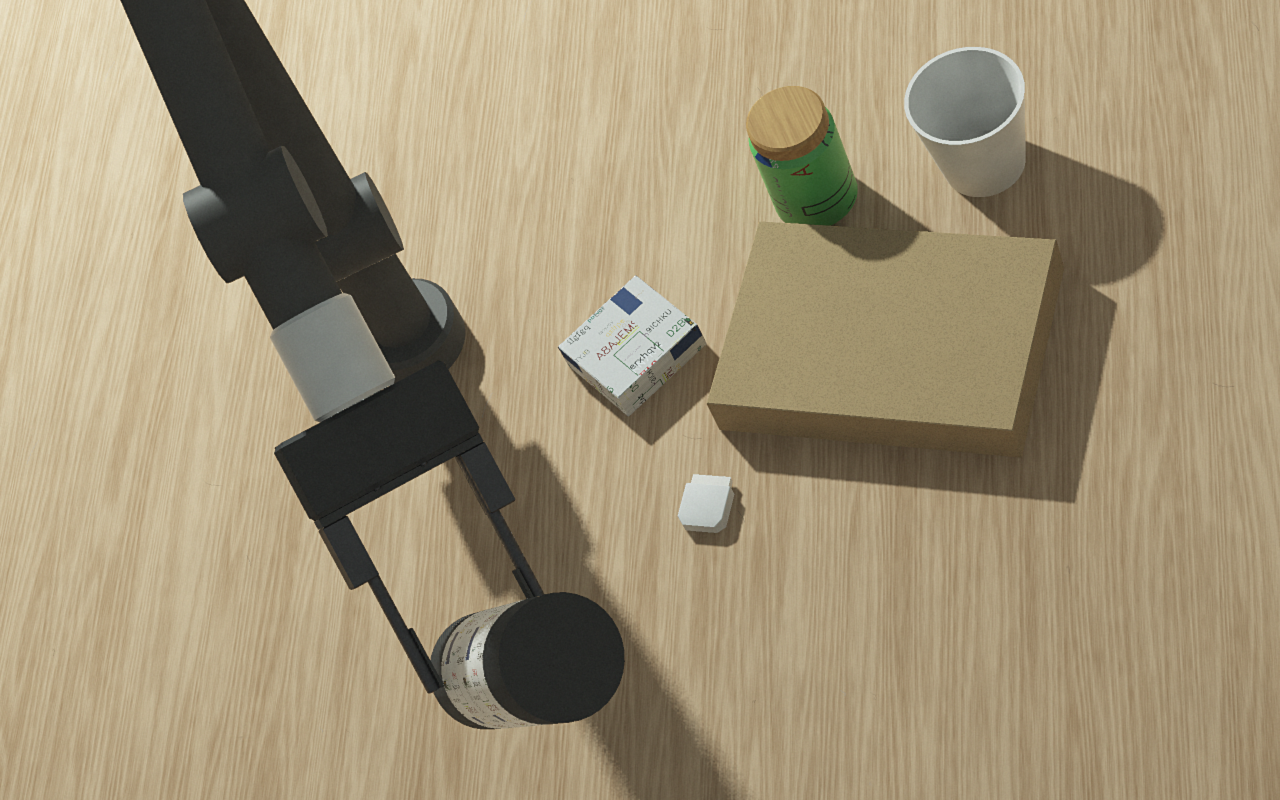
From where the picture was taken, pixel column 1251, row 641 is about 6 ft away.
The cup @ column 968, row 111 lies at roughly 7 ft from the camera.
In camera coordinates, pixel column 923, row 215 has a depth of 7 ft.
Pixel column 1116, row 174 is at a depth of 7 ft.
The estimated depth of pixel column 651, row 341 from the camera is 7 ft.
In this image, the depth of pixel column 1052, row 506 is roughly 6 ft.
